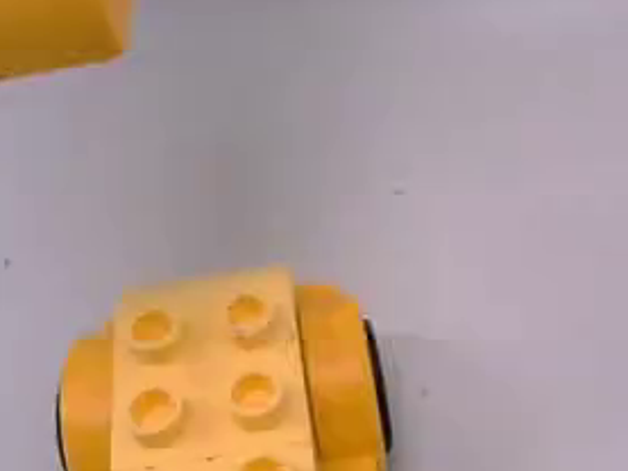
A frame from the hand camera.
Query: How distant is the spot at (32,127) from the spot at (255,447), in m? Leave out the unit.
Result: 0.155
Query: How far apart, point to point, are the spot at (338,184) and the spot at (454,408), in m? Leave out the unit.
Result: 0.073
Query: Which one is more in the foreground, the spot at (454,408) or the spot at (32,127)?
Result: spot at (454,408)
